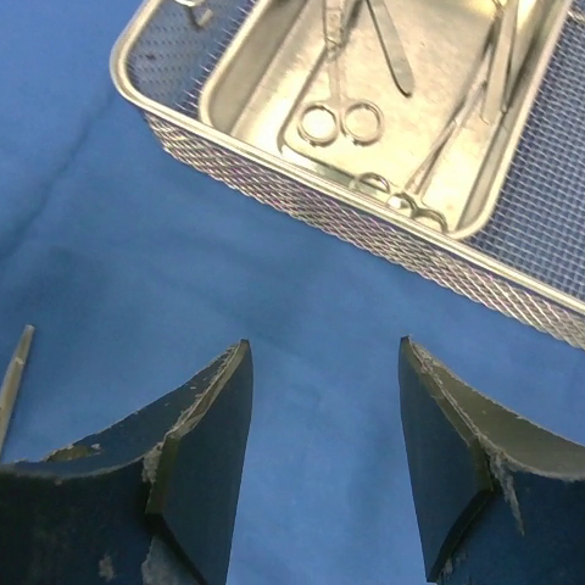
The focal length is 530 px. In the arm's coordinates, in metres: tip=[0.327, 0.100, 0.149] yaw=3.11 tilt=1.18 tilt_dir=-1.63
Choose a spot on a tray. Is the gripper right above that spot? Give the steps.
Tray: at (450, 262)
Going straight down, the gripper lands at: (307, 400)
Error right in the image ≈ 0.065 m
Error up in the image ≈ 0.061 m
Image right, in the arm's axes = (cos(yaw), sin(yaw)) = (cos(3.11), sin(3.11)) = (-1.000, 0.032)
Image up, in the arm's axes = (-sin(yaw), cos(yaw)) = (-0.032, -1.000)
Move = error right × image right + error up × image up = 0.065 × (-1.000, 0.032) + 0.061 × (-0.032, -1.000) = (-0.067, -0.059) m
Goal = tip + move = (0.327, 0.100) + (-0.067, -0.059) = (0.260, 0.041) m
Distance to move = √((-0.067)² + (-0.059)²) = 0.089 m
Lined up (within 0.02 m)? 0.089 ≥ 0.02, so no
